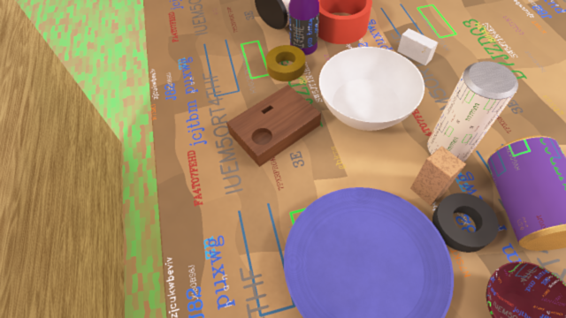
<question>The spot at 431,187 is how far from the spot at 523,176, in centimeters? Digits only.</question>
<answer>9.3</answer>
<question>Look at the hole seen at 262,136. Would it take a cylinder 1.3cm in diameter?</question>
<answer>Yes.</answer>
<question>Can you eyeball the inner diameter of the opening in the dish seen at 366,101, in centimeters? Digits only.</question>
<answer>13.7</answer>
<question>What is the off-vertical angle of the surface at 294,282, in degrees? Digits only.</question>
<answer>54</answer>
